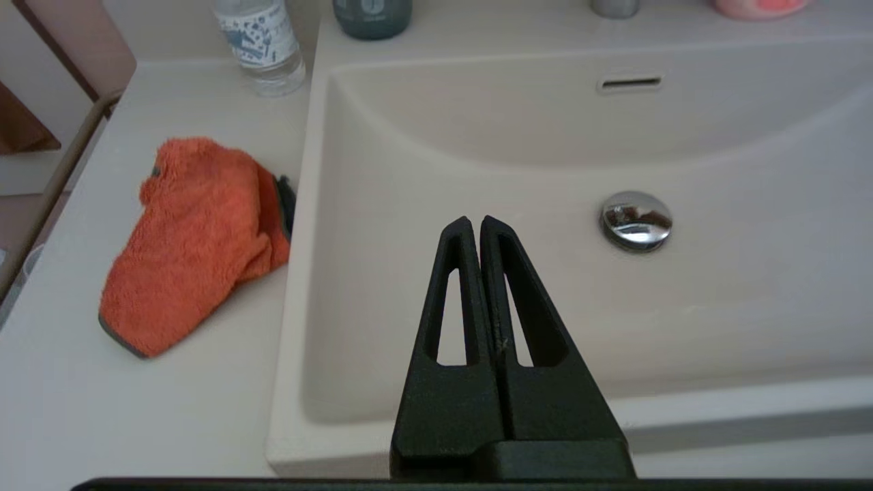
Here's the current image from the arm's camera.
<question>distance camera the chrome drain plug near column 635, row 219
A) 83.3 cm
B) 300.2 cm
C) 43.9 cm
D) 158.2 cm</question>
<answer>C) 43.9 cm</answer>
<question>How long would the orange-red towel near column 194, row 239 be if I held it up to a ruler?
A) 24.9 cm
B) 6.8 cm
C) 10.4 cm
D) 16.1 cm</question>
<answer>D) 16.1 cm</answer>
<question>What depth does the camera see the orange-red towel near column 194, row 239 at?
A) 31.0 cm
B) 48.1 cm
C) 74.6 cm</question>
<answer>A) 31.0 cm</answer>
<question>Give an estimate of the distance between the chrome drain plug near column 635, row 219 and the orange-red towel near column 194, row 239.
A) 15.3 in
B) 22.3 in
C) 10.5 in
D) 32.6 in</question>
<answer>A) 15.3 in</answer>
